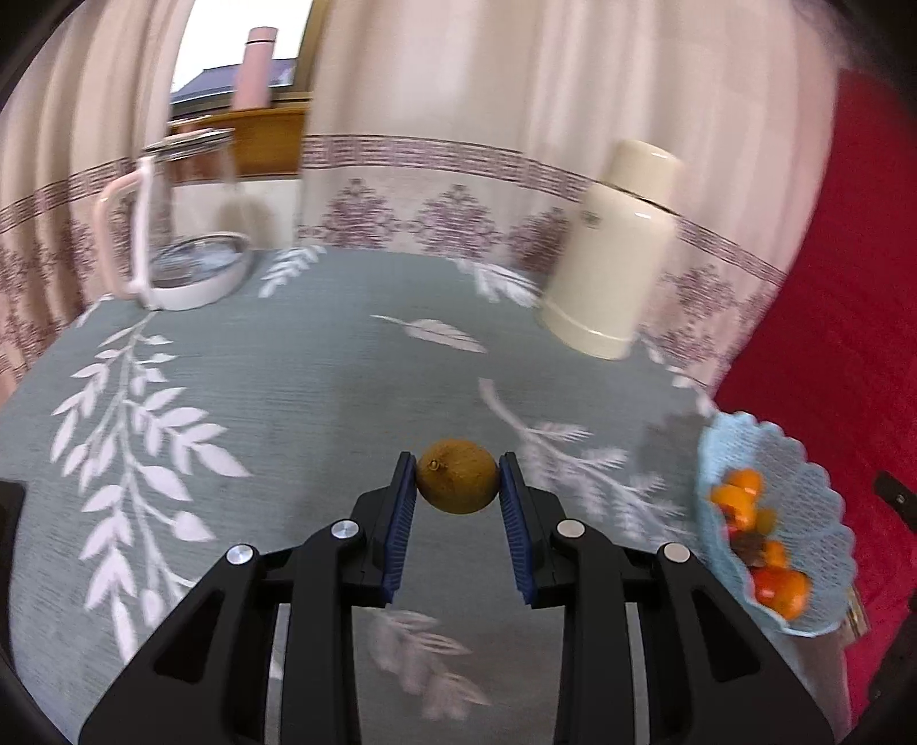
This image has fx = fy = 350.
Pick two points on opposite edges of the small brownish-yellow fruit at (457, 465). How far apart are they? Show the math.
Physical size ~ 2.6 cm
Edge pixels: (457, 439), (457, 513)
Apparent size = 513 - 439 = 74 px
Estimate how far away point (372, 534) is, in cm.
7.9
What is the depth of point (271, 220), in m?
0.481
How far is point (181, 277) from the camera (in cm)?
28.2
